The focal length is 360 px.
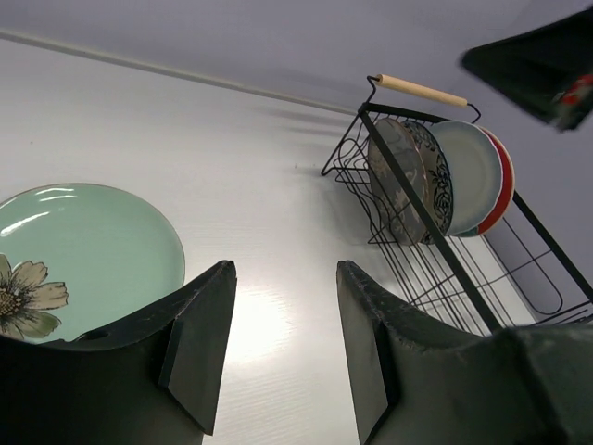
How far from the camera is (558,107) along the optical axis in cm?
24.7

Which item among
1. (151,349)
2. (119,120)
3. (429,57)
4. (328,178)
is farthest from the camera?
(429,57)

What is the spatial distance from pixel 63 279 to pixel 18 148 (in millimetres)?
182

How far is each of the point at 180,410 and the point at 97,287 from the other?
1.117 feet

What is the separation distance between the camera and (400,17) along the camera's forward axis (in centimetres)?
73.4

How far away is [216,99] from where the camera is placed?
0.659 m

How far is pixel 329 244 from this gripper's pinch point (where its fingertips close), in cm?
42.8

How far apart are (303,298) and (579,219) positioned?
0.627 metres

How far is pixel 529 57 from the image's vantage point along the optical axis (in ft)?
0.849

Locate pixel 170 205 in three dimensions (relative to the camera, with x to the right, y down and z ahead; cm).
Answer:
(-16.9, -2.9, 47.6)

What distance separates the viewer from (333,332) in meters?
0.480

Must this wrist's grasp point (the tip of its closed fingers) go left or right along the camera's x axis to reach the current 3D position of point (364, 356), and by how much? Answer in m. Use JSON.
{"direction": "right", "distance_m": 0.022}

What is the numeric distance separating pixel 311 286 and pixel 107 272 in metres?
0.257

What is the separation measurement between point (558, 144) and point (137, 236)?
83.0cm

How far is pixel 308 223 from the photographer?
1.902ft

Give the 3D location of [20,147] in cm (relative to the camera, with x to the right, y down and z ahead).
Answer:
(-32.9, -9.4, 42.3)

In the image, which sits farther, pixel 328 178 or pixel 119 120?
pixel 328 178

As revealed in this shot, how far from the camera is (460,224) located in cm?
64.3

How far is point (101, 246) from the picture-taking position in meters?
0.396

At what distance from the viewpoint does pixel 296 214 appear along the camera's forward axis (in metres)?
0.580

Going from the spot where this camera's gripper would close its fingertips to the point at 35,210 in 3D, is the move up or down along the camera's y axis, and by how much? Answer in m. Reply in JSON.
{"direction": "up", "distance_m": 0.034}

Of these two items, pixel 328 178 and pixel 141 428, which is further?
pixel 328 178

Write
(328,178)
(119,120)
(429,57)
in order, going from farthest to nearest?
(429,57) → (328,178) → (119,120)

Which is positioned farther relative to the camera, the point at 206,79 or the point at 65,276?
the point at 206,79

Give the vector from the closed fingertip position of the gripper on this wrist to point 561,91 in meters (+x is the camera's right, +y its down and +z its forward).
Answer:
(0.184, -0.109, 0.094)

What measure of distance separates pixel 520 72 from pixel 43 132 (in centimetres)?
51.8

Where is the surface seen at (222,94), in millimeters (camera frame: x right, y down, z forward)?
(-143, -250, 677)
